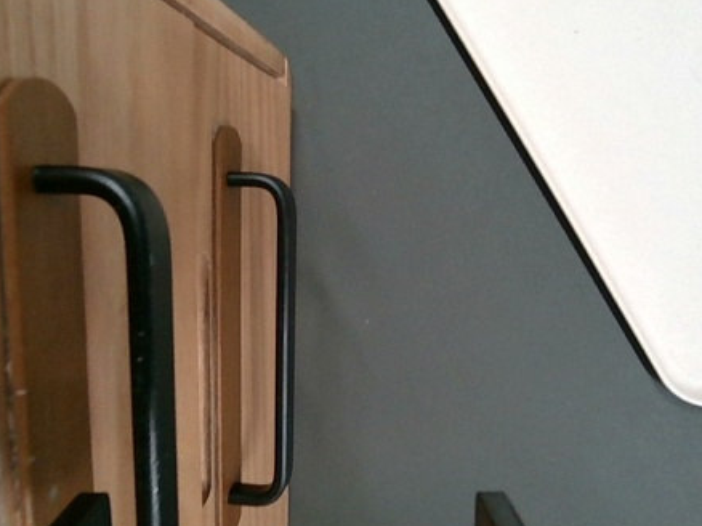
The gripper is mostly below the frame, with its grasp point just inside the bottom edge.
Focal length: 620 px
<question>how far r the fingers from the handle at (244, 493)
(Unit: centimetres) Tell me briefly.</question>
<answer>17.4 centimeters.</answer>
